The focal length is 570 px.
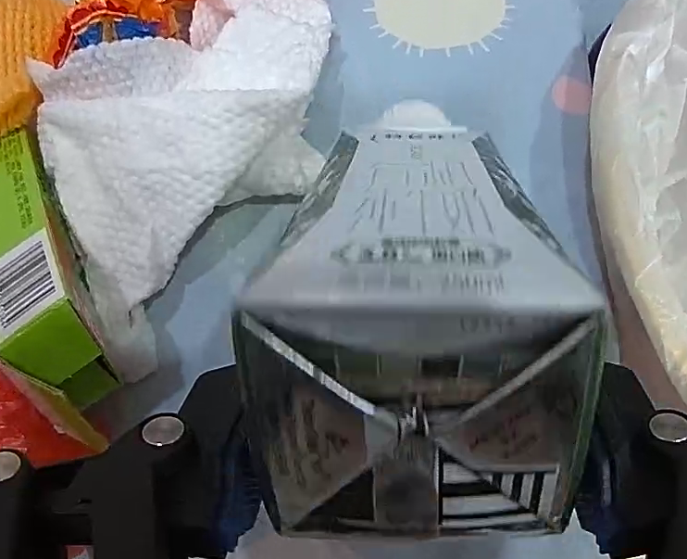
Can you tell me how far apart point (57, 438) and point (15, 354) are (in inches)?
1.37

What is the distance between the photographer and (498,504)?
0.08 m

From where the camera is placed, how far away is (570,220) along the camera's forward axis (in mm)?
182

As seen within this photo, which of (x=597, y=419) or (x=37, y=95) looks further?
(x=37, y=95)

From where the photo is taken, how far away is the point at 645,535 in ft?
0.21

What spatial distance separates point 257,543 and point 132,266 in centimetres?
9.6

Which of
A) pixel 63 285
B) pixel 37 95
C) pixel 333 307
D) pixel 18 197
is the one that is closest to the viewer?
pixel 333 307

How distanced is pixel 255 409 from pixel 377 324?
2.3 centimetres

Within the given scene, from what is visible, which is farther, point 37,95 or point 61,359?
point 37,95

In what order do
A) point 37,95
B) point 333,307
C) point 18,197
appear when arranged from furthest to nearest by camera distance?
point 37,95
point 18,197
point 333,307

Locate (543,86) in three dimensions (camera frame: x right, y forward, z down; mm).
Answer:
(78, 205, -74)

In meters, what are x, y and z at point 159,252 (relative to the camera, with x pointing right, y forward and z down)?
(-0.061, 0.183, -0.007)

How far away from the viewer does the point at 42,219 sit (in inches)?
6.26

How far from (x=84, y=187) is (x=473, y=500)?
0.16 meters

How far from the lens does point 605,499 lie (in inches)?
2.86

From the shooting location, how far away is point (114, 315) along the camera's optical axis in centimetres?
18.4

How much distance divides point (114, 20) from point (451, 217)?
0.16 m

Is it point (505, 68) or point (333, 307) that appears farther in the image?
point (505, 68)

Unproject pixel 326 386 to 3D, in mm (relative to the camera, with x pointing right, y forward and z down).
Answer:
(-2, 73, 14)

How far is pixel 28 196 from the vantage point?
0.17 metres

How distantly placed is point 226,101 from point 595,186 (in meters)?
0.12

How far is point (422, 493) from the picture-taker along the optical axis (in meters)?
0.08

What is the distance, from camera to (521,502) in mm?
78
